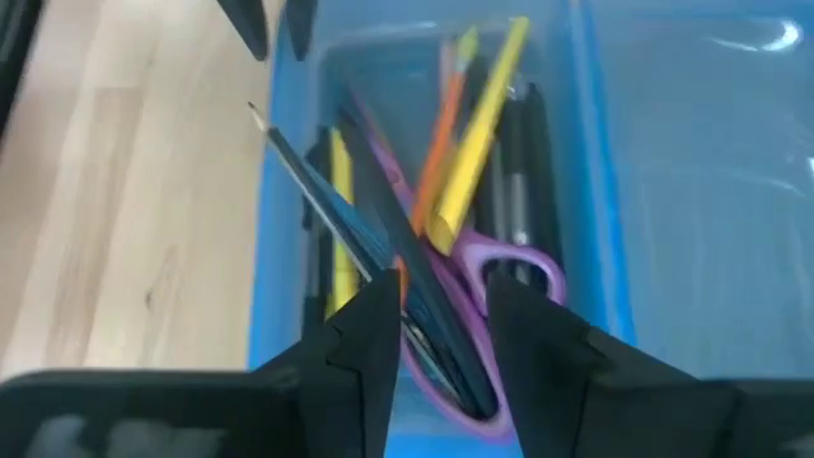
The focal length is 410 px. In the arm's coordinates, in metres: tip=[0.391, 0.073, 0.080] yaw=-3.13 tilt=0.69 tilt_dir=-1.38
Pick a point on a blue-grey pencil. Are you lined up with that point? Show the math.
Blue-grey pencil: at (333, 218)
Going straight down, the gripper lands at: (452, 315)
Error right in the image ≈ -0.047 m
Error up in the image ≈ 0.040 m
Image right, in the arm's axes = (cos(yaw), sin(yaw)) = (cos(-3.13), sin(-3.13)) = (-1.000, -0.012)
Image up, in the arm's axes = (-sin(yaw), cos(yaw)) = (0.012, -1.000)
Move = error right × image right + error up × image up = -0.047 × (-1.000, -0.012) + 0.040 × (0.012, -1.000) = (0.047, -0.039) m
New position = tip + move = (0.391, 0.073) + (0.047, -0.039) = (0.438, 0.034) m
Distance to move = √(0.047² + (-0.039)²) = 0.061 m
Lined up (within 0.02 m)? 0.061 ≥ 0.02, so no
